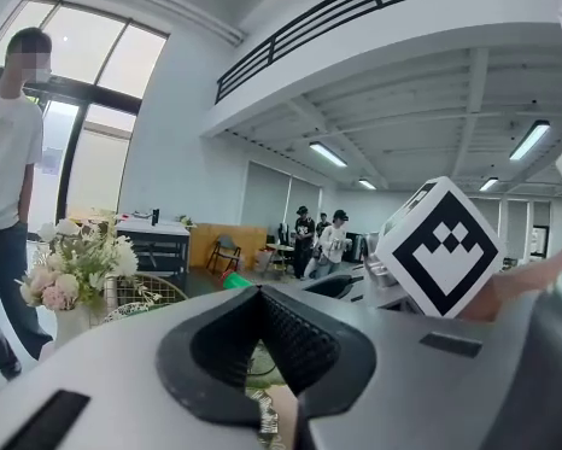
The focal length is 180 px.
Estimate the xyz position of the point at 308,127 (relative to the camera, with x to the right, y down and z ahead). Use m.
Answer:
(0.500, -1.646, 2.834)

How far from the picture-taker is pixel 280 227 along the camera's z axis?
4872 mm

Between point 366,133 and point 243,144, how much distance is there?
247.0 centimetres

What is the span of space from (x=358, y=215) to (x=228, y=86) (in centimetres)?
491.6

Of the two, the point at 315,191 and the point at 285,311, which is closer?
the point at 285,311

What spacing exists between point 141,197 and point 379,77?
11.876 ft

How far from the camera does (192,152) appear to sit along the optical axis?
9.437 ft

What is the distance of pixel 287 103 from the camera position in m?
1.85

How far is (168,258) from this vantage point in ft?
6.04

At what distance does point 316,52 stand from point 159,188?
292.9 centimetres

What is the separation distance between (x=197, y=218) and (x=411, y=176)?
536.9 centimetres

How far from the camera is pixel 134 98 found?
206.0 centimetres

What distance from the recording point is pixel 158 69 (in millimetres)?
2061

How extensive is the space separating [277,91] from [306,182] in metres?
3.86

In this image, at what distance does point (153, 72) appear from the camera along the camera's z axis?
2.03 meters

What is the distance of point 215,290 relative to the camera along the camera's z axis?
7.988ft

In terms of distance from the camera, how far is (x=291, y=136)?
10.904 feet

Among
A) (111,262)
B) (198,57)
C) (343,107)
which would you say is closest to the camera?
(111,262)

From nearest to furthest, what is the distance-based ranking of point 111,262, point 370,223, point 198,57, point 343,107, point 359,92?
point 111,262 < point 359,92 < point 343,107 < point 198,57 < point 370,223

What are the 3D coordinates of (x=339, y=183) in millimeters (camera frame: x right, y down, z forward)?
(1925, -1300, 5783)

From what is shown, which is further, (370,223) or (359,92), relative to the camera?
(370,223)

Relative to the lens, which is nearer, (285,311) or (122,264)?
(285,311)

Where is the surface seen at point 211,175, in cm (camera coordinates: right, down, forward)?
(-133.2, -94.5, 324.1)
